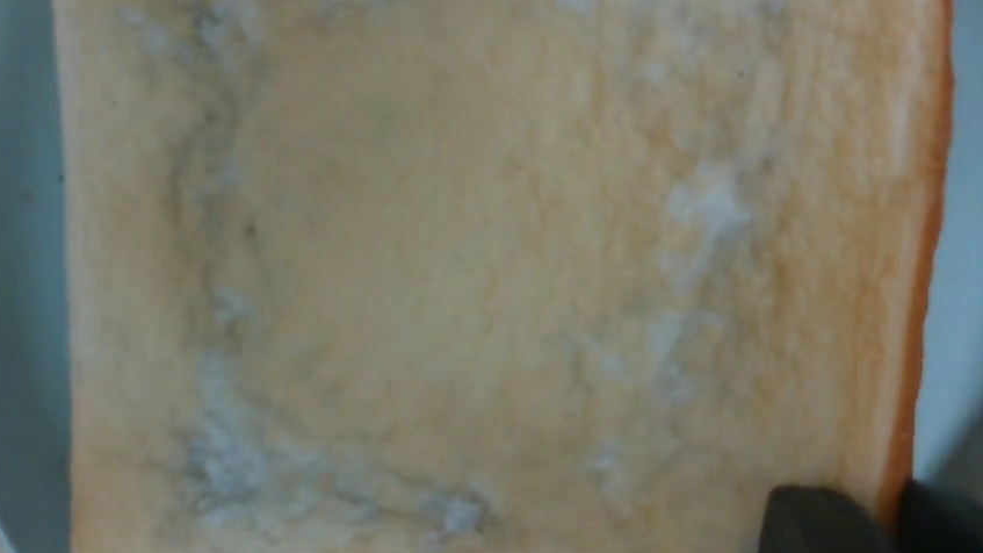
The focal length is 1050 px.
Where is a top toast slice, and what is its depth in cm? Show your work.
Position in the image: (494, 260)
Endpoints: (70, 296), (920, 296)
Size in pixels = 920 − 70 = 850 px
Physical size ≈ 10.9 cm
Depth = focal length × physical size / size in pixels = 1050 × 10.9 / 850 = 13.5 cm
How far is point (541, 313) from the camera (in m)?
0.12
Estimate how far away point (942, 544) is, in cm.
10.3
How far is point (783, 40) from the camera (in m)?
0.11
